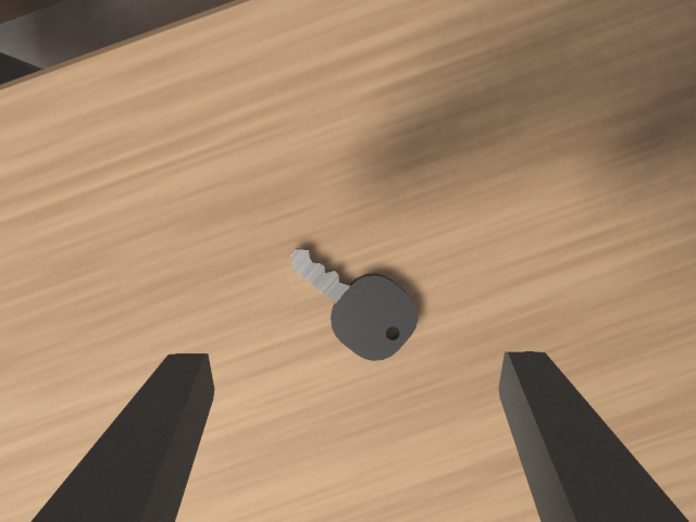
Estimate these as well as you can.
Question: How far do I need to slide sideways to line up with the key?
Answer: Right: 2 millimetres

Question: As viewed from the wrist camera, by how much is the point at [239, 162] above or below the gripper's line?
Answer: Up: 17 millimetres

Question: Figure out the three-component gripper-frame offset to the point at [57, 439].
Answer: Left: 87 millimetres, down: 57 millimetres, forward: 34 millimetres

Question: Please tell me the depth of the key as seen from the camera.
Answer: 147 millimetres

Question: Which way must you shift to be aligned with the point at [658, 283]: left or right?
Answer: Right

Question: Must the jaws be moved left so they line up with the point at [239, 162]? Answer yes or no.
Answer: Yes

